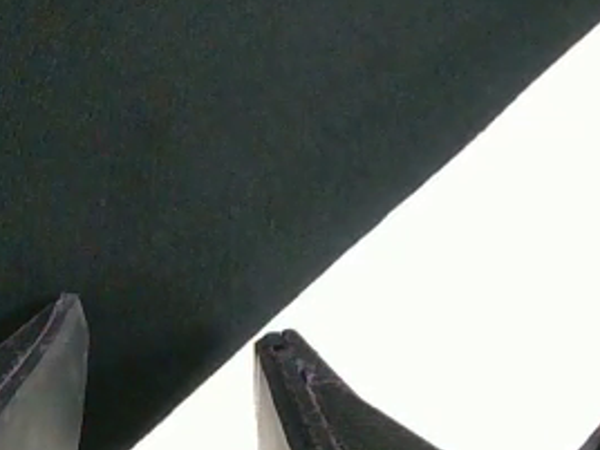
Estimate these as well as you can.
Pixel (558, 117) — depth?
21.5 cm

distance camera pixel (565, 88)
21.4 cm

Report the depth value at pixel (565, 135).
21.8 cm

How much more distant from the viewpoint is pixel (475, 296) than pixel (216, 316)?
4.8 cm

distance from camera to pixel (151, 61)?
14.4 cm

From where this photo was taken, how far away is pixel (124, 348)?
15.4 cm

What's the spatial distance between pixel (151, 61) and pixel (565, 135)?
11.5 cm

